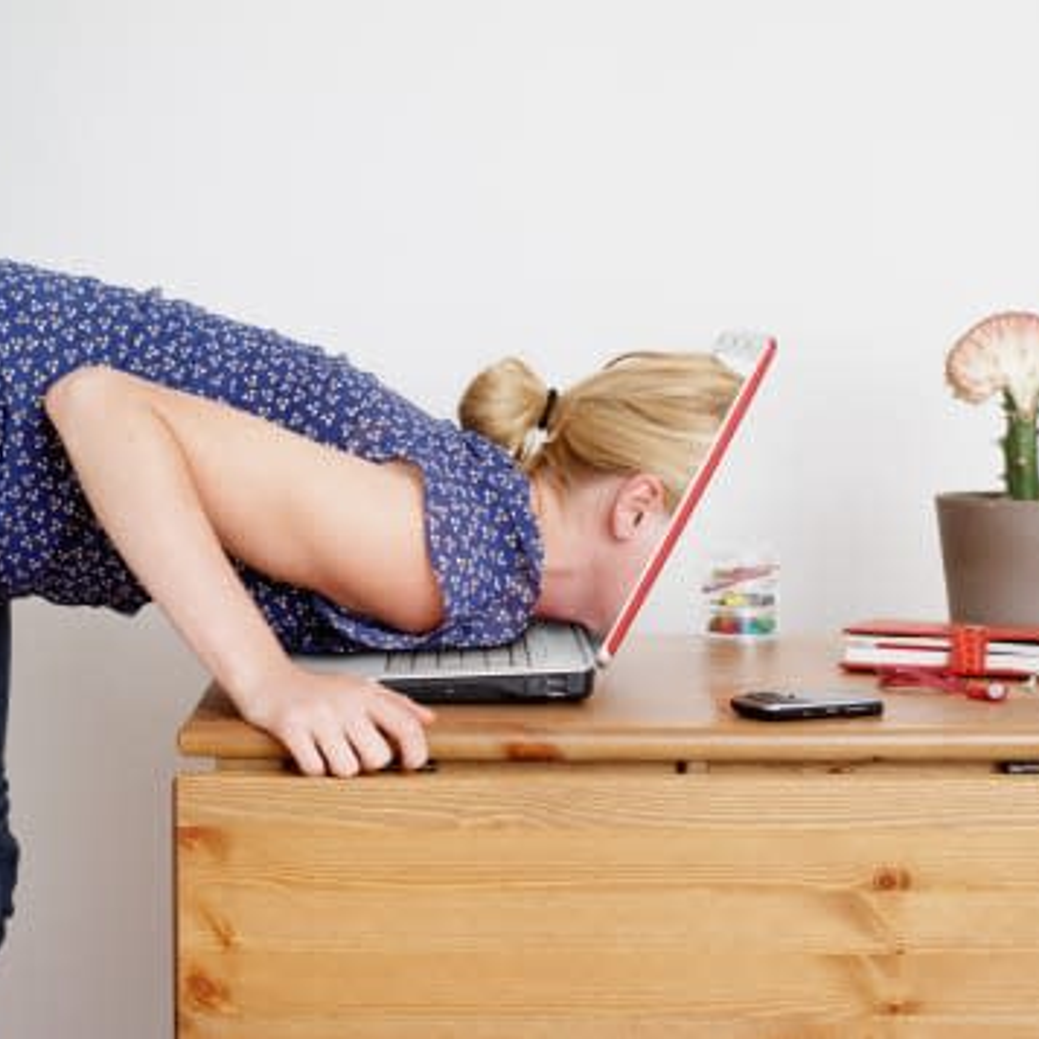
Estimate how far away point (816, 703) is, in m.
1.452
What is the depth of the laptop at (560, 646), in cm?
149.8
